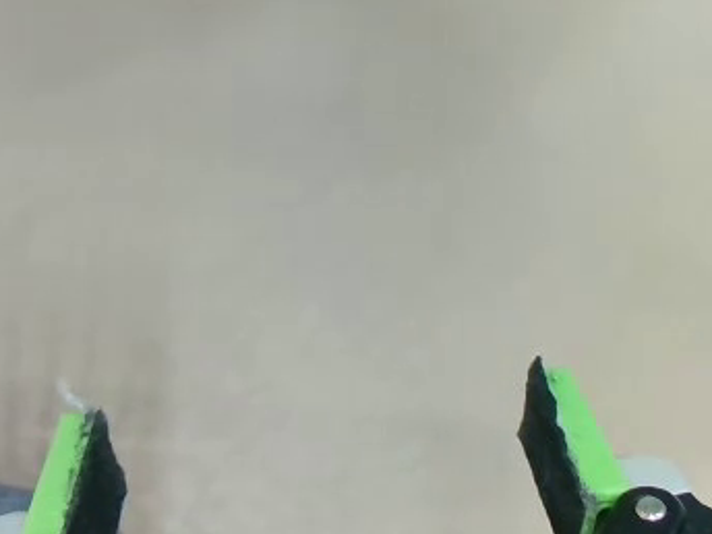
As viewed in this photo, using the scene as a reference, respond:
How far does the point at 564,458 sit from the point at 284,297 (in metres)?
0.195

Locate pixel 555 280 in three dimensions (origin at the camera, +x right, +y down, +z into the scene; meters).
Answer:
(0.084, 0.006, 0.310)

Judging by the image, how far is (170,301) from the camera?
0.297 m

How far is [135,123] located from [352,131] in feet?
0.297

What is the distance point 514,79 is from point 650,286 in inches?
4.27

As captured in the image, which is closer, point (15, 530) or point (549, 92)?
point (15, 530)

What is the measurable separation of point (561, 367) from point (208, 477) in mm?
154

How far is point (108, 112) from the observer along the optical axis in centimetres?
29.7

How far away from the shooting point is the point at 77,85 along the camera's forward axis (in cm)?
29.6

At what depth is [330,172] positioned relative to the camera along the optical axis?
30.4 centimetres

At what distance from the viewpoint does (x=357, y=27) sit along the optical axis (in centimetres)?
30.8

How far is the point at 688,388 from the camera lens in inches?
12.30

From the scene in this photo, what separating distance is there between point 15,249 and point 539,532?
0.828 feet

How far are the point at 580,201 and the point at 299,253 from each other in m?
0.122

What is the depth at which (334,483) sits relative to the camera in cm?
29.9

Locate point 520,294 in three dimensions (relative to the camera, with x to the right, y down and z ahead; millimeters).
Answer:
(69, 12, 308)

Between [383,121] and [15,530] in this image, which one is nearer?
[15,530]

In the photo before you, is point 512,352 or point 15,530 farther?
point 512,352

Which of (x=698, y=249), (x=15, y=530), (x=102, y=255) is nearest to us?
(x=15, y=530)

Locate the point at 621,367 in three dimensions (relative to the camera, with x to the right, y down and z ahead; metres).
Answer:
(0.115, 0.044, 0.311)

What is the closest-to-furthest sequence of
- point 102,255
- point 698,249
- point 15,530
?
point 15,530
point 102,255
point 698,249

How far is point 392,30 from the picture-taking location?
0.309m

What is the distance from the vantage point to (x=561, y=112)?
0.314m
